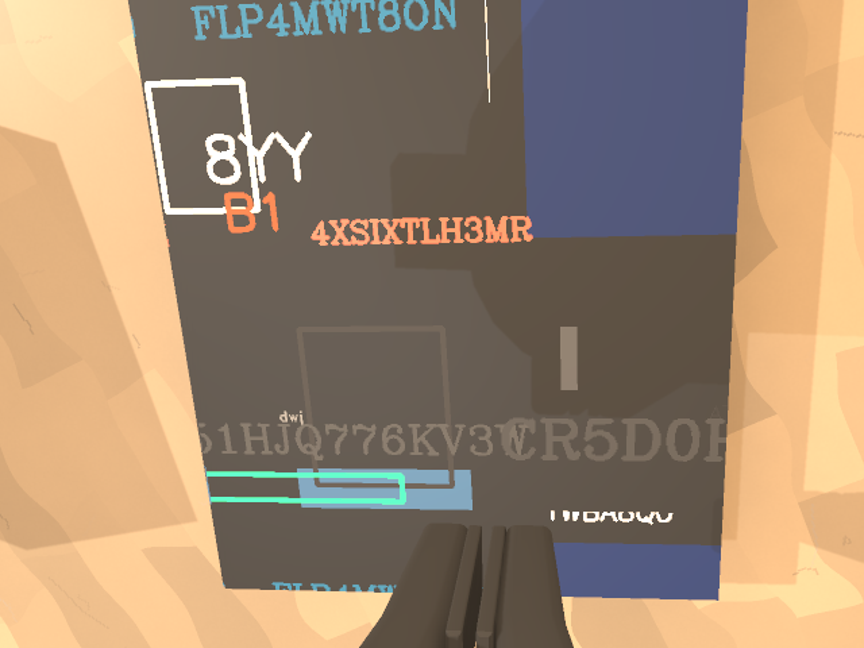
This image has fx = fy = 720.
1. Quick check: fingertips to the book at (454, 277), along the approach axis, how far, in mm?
Close to 45 mm.
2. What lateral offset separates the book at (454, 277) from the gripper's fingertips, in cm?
Something like 1.1 cm left.
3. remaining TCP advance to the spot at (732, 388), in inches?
2.5 in.
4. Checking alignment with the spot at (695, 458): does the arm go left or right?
Right, as far as I can tell.
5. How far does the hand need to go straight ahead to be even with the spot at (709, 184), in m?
About 0.043 m.
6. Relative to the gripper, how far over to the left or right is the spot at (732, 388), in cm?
Should be 5.5 cm right.
